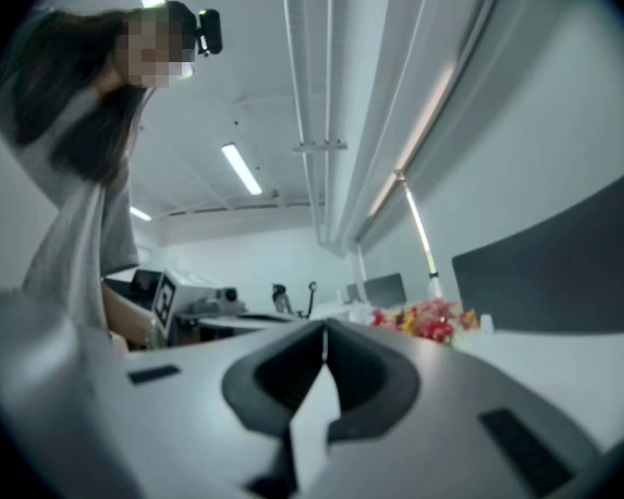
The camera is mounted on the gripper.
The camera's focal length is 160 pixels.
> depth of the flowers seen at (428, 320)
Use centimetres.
15.9 cm
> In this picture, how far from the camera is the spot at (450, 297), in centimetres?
74.2 cm
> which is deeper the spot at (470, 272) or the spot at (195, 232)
The spot at (195, 232)
